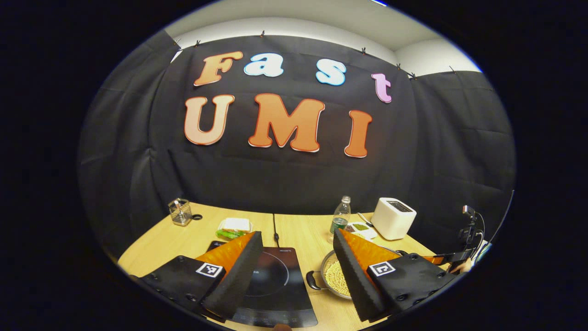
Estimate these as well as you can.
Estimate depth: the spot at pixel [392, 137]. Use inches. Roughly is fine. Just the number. 30
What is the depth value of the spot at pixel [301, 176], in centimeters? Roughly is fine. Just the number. 75
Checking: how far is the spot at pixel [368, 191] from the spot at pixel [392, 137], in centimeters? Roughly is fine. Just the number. 42
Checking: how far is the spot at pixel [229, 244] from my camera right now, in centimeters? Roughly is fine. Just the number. 10
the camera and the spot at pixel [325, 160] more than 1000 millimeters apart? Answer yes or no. no
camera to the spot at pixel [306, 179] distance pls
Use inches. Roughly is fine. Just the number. 30
